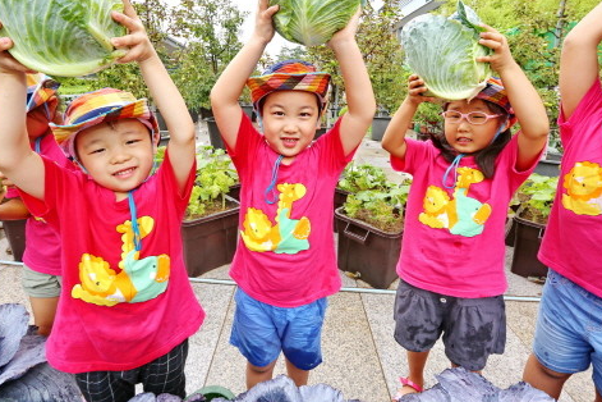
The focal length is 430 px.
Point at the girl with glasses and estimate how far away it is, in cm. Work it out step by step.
Position in the image: (462, 213)
Edge pixels: (421, 389), (495, 31)
Span in the image = √((495 − 421)² + (389 − 31)²) = 366 px
Real span ≈ 95.8 cm
Distance from the camera = focal length × real span ÷ span in the image = 430 × 95.8 ÷ 366 = 112.6 cm
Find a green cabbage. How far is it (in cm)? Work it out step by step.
Position in the image: (447, 53)
Edge pixels: (424, 14), (473, 96)
Span in the image = √((473 − 424)² + (96 − 14)²) = 96 px
Real span ≈ 21.7 cm
Distance from the camera = focal length × real span ÷ span in the image = 430 × 21.7 ÷ 96 = 97.2 cm
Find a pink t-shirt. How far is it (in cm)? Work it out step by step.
Position in the image: (116, 273)
Edge pixels: (111, 191), (127, 368)
Span in the image = √((127 − 111)² + (368 − 191)²) = 178 px
Real span ≈ 37.8 cm
Distance from the camera = focal length × real span ÷ span in the image = 430 × 37.8 ÷ 178 = 91.3 cm
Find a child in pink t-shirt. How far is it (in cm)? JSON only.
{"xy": [288, 195], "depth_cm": 109.3}
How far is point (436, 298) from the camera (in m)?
1.173
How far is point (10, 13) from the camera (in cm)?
60.2
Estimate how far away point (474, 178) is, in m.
1.134
